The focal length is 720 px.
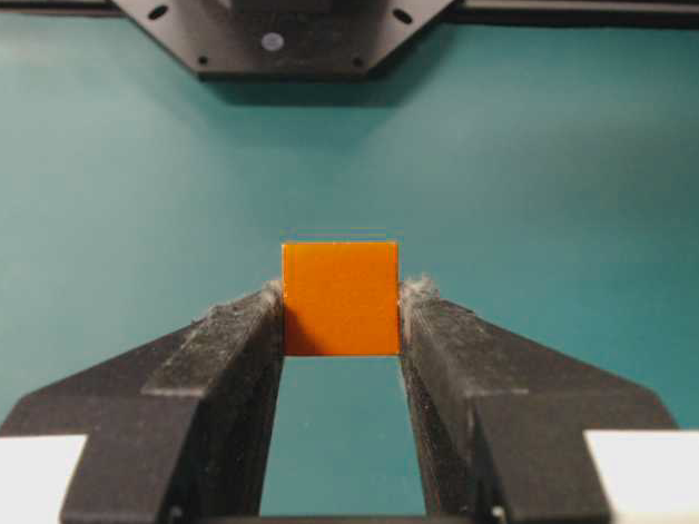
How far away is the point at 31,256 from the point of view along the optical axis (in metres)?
0.31

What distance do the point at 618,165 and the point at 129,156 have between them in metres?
0.23

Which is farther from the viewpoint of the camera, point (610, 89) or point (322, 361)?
point (610, 89)

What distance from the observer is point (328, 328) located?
0.495 feet

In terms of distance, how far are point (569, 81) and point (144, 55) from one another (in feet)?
0.71

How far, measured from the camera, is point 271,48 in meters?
0.34

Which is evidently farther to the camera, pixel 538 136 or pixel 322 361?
pixel 538 136

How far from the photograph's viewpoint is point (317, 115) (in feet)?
1.16

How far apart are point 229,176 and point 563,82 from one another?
177 mm

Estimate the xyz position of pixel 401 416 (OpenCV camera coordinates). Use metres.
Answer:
(0.021, 0.062, 0.287)

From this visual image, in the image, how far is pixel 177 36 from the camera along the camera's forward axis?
0.34 meters

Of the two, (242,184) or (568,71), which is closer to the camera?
(242,184)

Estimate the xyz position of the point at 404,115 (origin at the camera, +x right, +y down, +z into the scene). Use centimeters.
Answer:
(2.7, -7.2, 35.6)

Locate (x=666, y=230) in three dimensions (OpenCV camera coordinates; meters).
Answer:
(0.147, -0.014, 0.336)

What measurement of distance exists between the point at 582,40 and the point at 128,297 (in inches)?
10.47

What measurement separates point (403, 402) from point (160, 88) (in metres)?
0.19

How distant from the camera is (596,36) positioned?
15.22 inches

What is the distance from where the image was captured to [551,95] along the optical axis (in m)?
0.37

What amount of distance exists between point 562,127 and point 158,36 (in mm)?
199

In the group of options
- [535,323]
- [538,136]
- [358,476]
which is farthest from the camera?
[538,136]

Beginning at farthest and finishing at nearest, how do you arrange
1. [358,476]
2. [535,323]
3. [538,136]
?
1. [538,136]
2. [535,323]
3. [358,476]

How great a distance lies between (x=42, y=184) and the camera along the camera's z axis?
0.33 metres

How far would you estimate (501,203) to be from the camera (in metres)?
0.34
